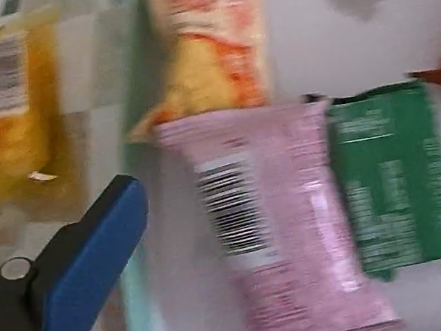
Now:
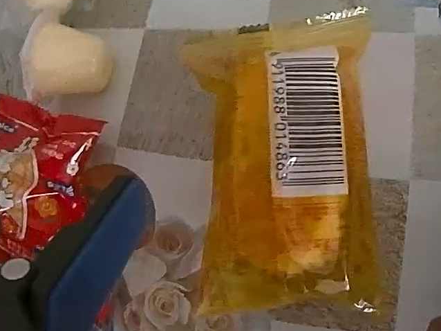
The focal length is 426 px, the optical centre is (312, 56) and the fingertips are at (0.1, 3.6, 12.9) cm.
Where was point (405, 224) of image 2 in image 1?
[87, 140]
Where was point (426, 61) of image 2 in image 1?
[101, 28]
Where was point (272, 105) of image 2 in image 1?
out of view
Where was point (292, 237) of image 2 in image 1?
out of view
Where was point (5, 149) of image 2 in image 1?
out of view
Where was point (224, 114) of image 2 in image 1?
out of view
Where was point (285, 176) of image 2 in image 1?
out of view
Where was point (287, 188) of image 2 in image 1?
out of view
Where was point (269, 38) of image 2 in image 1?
[0, 33]
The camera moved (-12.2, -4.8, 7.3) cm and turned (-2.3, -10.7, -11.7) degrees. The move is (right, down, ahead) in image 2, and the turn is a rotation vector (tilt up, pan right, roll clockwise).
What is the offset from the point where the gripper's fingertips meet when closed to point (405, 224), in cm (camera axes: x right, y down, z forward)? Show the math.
Match in image 1: (87, 140)
Lens distortion: too large to triangulate
Depth by eye ≈ 15.0 cm
Right of the camera ≈ 3.5 cm
Down from the camera ≈ 6.4 cm
From the fingertips = (right, down, depth) - fingertips = (3.5, 6.4, 15.0) - (0.1, 3.6, 12.9) = (3.4, 2.8, 2.1) cm
Is that point where the fingertips would close? no
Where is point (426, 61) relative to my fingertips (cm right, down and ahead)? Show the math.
Match in image 1: (101, 28)
Lens distortion: too large to triangulate
Depth by eye ≈ 17.5 cm
Right of the camera = (x - centre x) * depth / focal length = (426 - 312) * 17.5 / 426 = 4.7 cm
Down from the camera = (y - centre y) * depth / focal length = (61 - 56) * 17.5 / 426 = 0.2 cm
From the fingertips = (right, down, depth) - fingertips = (4.7, 0.2, 17.5) - (0.1, 3.6, 12.9) = (4.6, -3.4, 4.6) cm
Is that point where the fingertips would close? no
